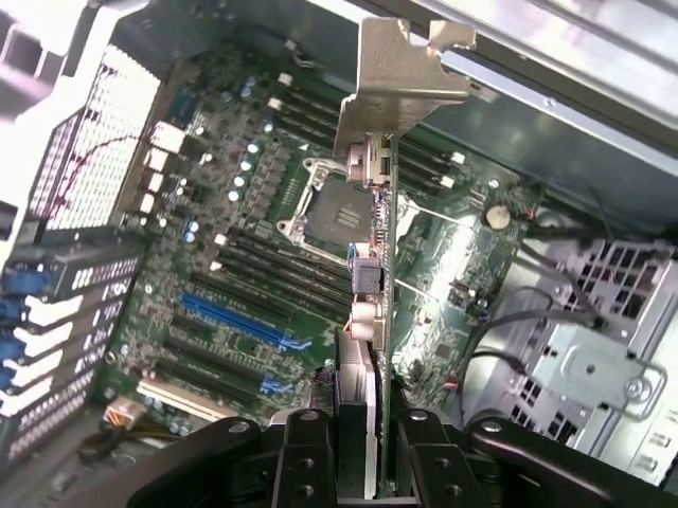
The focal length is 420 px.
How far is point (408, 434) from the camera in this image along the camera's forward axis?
0.10 metres

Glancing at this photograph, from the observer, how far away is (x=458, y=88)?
0.288 ft

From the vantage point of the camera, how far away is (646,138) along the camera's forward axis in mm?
197

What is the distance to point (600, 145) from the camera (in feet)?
0.68

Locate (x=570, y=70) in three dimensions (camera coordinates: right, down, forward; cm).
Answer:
(19.5, -15.9, 34.6)

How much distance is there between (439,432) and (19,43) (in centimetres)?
38.4

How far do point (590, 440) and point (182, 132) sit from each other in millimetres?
363

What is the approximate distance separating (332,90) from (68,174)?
198mm

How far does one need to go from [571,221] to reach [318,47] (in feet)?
0.84

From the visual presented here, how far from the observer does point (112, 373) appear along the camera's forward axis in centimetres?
35.6

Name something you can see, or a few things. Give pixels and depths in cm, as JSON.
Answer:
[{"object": "processor socket", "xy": [339, 206], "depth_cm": 34.1}, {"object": "gpu", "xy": [376, 318], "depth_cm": 13.5}, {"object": "green motherboard", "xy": [244, 243], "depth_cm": 34.1}]

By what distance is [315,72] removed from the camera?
324 mm

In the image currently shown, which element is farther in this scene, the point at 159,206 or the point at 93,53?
the point at 159,206

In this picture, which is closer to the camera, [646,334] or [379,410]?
[379,410]

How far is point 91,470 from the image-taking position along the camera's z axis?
0.973 feet

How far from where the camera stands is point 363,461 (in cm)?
11.6

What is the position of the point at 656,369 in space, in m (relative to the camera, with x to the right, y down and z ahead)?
(0.216, 0.075, 0.279)
